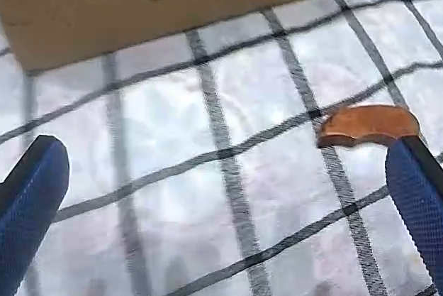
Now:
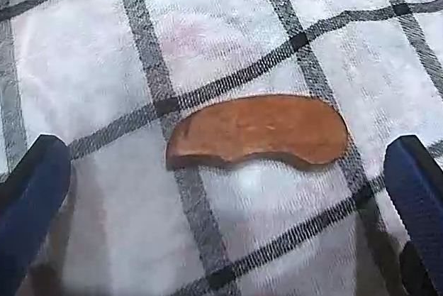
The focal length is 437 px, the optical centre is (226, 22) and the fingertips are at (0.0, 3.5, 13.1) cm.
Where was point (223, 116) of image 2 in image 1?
[348, 116]
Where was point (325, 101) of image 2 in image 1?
[406, 110]
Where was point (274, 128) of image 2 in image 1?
[378, 123]
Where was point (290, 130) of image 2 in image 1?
[387, 124]
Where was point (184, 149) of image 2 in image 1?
[328, 132]
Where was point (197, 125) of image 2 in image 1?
[336, 120]
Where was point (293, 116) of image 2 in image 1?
[388, 116]
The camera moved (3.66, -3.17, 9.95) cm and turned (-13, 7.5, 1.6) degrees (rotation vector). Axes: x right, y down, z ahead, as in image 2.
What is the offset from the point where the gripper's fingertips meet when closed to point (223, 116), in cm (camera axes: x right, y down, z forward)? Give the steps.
In image 1: (348, 116)
Lens distortion: small
Without the rotation = (348, 116) rotated by (13, -7.5, -1.6) degrees = (287, 12)
Disparity in y = 12 − 116 = -104 px
Pixels from centre = 12 − 22 = -10 px
Depth = (focal length × move down − pixels from centre × move ahead) / disparity = (437 × (-3.17) − (-10) × 9.95) / (-104) = (-1385.29 − (-99.5)) / (-104) = -1285.79 / (-104) = 12.4 cm
Right of the camera = (x − centre x) × depth / focal length = (223 − 226) × 12.4 / 437 = -0.1 cm
Down from the camera = (y − centre y) × depth / focal length = (116 − 22) × 12.4 / 437 = 2.7 cm
Offset = (right, down, depth) − fingertips = (-0.1, 2.7, 12.4) − (0.0, 3.5, 13.1) = (-0.1, -0.8, -0.7) cm
Between the fingers? yes
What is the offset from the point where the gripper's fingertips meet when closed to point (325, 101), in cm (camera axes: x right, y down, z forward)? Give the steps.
In image 1: (406, 110)
Lens distortion: too large to triangulate
Depth by eye ≈ 13.3 cm
Right of the camera = (x − centre x) × depth / focal length = (325 − 226) × 13.3 / 437 = 3.0 cm
Down from the camera = (y − centre y) × depth / focal length = (101 − 22) × 13.3 / 437 = 2.4 cm
Offset = (right, down, depth) − fingertips = (3.0, 2.4, 13.3) − (0.0, 3.5, 13.1) = (3.0, -1.1, 0.2) cm
Between the fingers? maybe
